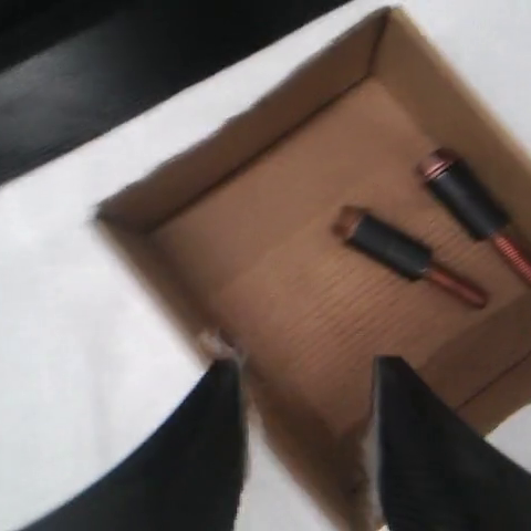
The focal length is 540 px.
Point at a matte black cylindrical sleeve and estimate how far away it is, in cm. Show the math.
Pixel: (456, 187)
Opposite edges: (444, 172), (493, 233)
Apparent size = sqrt((493 - 444)**2 + (233 - 172)**2) = 78 px
Real size ~ 3.7 cm
Distance from the camera = focal length * real size / apparent size = 540 * 3.7 / 78 = 25.6 cm
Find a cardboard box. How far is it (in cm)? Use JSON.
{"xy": [222, 231], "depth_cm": 25.1}
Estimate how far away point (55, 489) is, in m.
0.23
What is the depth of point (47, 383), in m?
0.23
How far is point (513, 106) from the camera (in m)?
0.26
